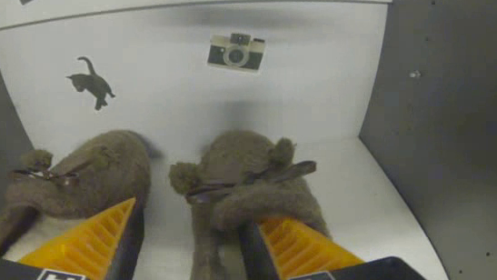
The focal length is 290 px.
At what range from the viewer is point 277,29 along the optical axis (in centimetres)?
20.0

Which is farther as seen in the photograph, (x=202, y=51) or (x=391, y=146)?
(x=391, y=146)

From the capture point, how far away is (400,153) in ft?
0.785

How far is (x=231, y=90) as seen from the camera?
0.231 meters

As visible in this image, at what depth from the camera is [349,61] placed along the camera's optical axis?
0.234 meters

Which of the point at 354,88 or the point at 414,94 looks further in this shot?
the point at 354,88

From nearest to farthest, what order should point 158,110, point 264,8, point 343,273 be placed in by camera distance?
point 343,273
point 264,8
point 158,110

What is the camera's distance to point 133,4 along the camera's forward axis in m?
0.166

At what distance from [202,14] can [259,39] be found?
0.047m

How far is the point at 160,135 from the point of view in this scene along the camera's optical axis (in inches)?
10.03

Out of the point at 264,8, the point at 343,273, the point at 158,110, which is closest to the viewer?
the point at 343,273

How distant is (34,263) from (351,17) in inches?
10.50

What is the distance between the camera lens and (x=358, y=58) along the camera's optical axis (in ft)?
0.771

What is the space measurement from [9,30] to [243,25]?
0.185 metres

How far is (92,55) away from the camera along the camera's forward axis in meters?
0.186

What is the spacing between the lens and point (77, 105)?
0.216 meters

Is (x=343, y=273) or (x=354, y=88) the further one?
(x=354, y=88)

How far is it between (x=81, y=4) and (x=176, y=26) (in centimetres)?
7.2

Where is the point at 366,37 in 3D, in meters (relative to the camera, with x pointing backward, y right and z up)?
(-0.223, 0.106, 0.093)

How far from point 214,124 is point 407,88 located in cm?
17.3

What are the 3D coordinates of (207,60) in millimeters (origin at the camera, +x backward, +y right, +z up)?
(-207, -30, 67)

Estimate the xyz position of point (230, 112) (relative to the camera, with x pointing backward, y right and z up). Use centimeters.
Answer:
(-24.8, -1.5, 2.7)

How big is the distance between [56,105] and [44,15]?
0.095 m
